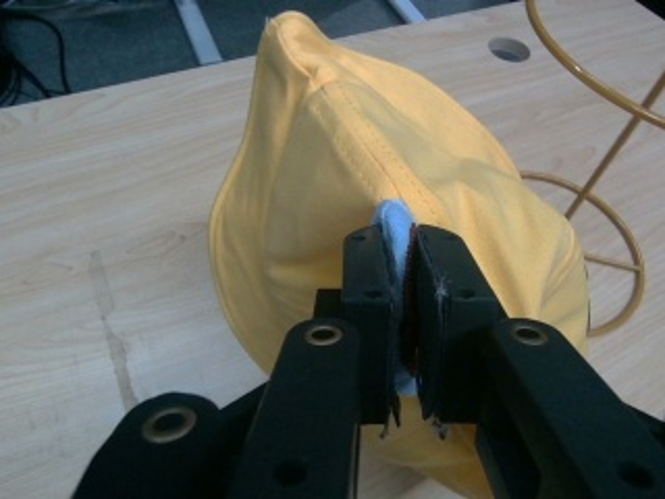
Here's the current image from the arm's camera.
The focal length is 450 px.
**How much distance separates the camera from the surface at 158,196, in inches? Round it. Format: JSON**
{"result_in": 15}

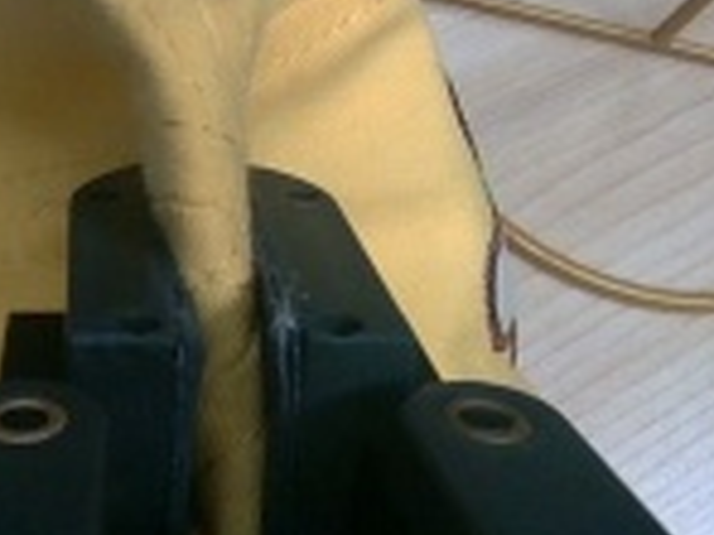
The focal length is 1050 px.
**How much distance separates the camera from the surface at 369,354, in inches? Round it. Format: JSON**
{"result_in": 3}

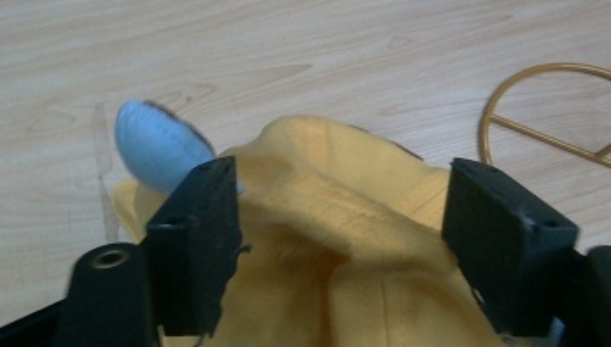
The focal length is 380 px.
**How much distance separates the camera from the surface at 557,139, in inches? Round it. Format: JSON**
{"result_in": 11}

